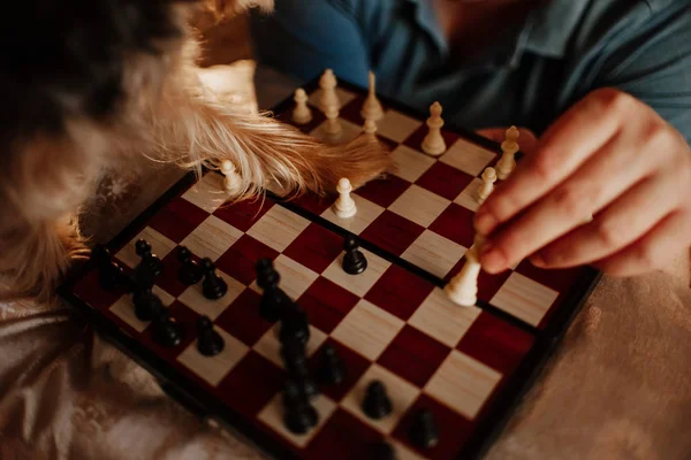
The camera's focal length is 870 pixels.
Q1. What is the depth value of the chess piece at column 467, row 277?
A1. Roughly 39.6 cm

